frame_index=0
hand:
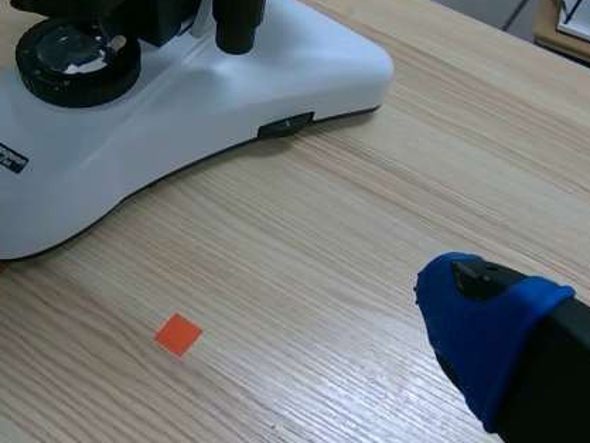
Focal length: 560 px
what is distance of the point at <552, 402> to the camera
0.085 metres.
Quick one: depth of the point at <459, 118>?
0.438 metres.
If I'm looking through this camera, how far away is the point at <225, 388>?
0.283 metres.
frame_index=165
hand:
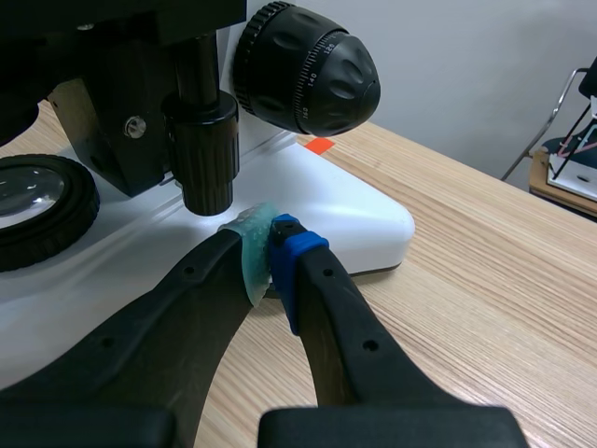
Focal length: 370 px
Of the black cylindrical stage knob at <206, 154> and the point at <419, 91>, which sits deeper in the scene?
The point at <419, 91>.
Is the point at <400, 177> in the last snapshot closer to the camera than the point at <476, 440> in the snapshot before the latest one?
Nope.
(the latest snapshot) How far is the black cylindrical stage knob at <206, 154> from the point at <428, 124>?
1.173 metres.
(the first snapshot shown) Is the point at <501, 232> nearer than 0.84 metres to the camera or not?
Yep.
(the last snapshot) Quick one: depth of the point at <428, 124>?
1.182 metres.
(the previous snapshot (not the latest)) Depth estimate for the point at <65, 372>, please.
0.272 metres.
